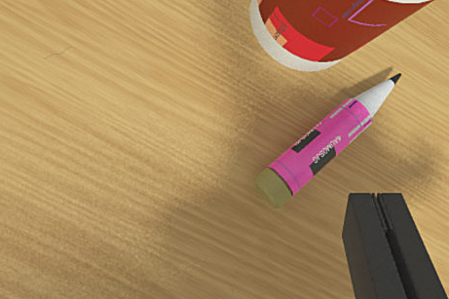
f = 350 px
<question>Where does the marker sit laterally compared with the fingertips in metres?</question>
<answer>Roughly 0.014 meters left for the marker.</answer>
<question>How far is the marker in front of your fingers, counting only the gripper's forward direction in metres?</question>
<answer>Roughly 0.030 meters ahead of the tips.</answer>
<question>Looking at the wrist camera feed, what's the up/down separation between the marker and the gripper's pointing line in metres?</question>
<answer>Jog 0.006 meters up.</answer>
